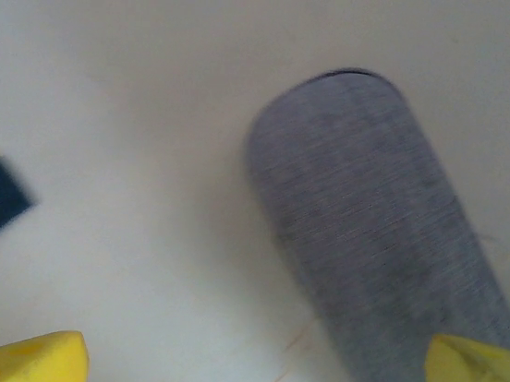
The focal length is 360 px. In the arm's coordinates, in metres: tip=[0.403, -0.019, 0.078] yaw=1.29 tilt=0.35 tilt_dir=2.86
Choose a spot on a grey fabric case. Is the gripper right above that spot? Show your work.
Grey fabric case: pixel (383, 249)
Spot straight below the gripper: (256, 284)
Error right in the picture ≈ 0.050 m
Error up in the picture ≈ 0.017 m
Picture right, in the arm's axes = (cos(yaw), sin(yaw)) = (cos(1.29), sin(1.29)) = (0.277, 0.961)
Picture up, in the arm's axes = (-sin(yaw), cos(yaw)) = (-0.961, 0.277)
Move = error right × picture right + error up × picture up = 0.050 × (0.277, 0.961) + 0.017 × (-0.961, 0.277) = (-0.002, 0.053) m
Target = tip + move = (0.403, -0.019) + (-0.002, 0.053) = (0.401, 0.034) m
Distance to move = √((-0.002)² + 0.053²) = 0.053 m
Lined up (within 0.02 m)? 0.053 ≥ 0.02, so no
